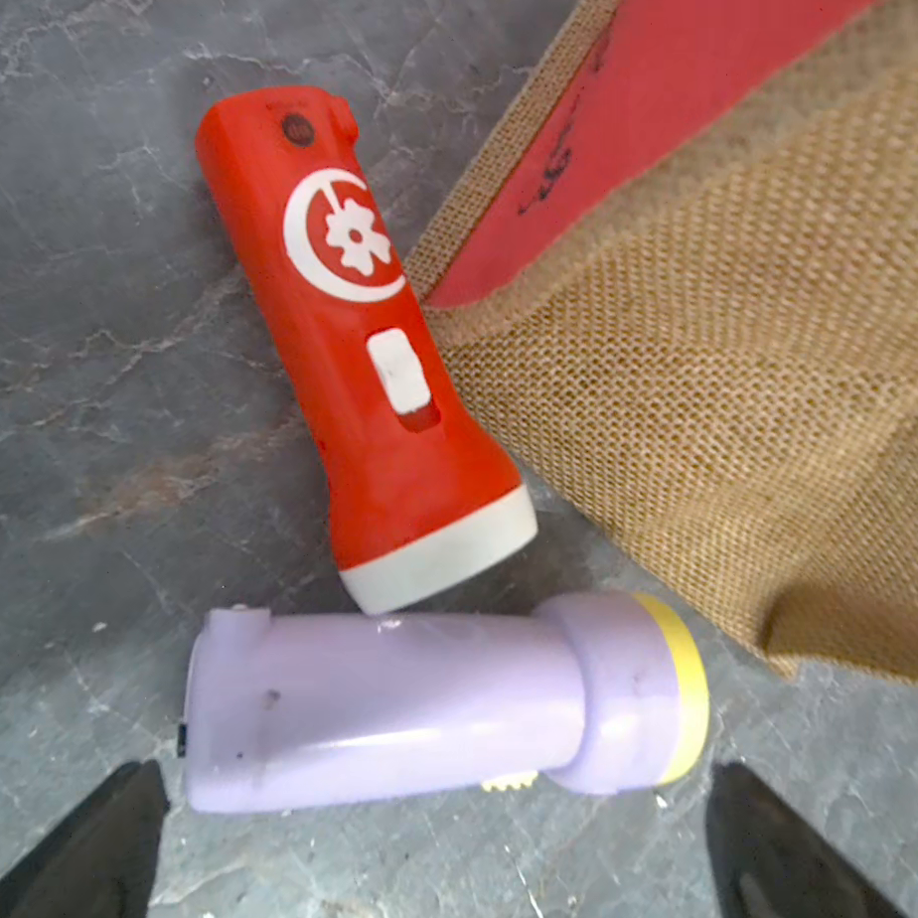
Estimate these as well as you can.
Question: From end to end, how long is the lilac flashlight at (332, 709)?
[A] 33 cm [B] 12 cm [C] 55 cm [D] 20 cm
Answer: [B]

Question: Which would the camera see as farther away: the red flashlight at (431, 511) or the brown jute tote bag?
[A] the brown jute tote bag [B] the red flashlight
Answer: [B]

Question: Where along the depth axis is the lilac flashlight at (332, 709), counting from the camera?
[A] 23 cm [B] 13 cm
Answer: [B]

